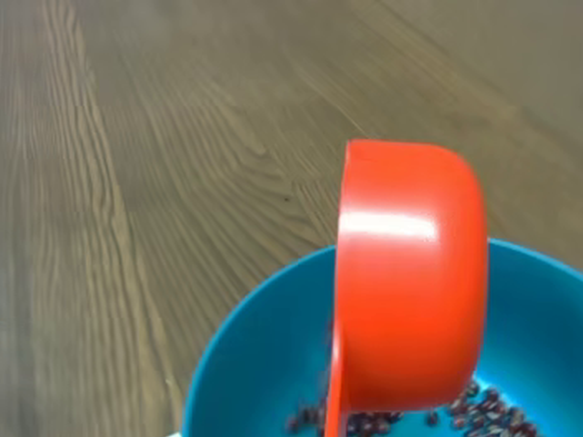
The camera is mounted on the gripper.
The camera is 25.2 centimetres above the table.
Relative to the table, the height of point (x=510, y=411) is 4.6 centimetres.
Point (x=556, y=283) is 9.9 centimetres above the table.
